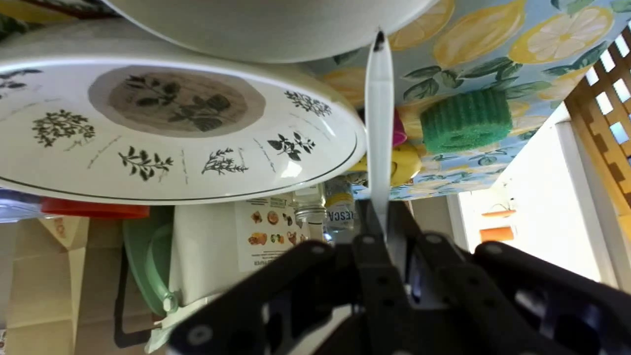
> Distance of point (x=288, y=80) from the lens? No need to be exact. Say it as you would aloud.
eight inches
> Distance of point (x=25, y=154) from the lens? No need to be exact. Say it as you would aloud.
twelve inches
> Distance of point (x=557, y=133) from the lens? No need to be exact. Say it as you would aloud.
one hundred nine inches
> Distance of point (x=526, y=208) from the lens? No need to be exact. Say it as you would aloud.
one hundred seventeen inches
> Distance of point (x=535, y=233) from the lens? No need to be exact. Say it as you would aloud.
one hundred fifteen inches
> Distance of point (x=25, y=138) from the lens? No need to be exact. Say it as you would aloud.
twelve inches
